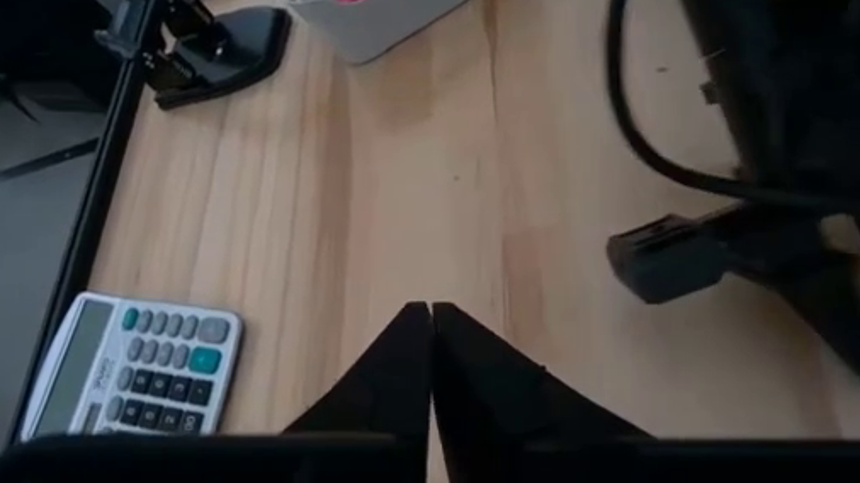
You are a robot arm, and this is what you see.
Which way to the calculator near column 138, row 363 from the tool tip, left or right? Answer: That's left.
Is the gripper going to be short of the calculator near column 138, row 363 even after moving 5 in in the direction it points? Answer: Yes.
